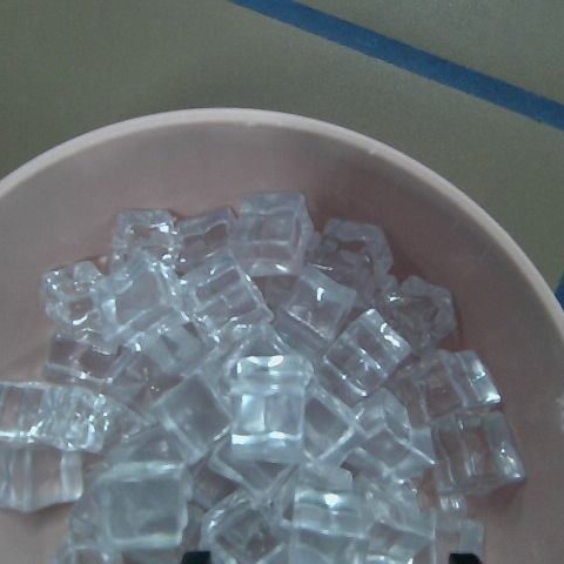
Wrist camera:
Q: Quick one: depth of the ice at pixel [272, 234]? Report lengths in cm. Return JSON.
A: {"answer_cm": 18.8}
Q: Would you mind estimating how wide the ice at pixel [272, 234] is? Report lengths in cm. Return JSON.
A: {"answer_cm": 2.9}
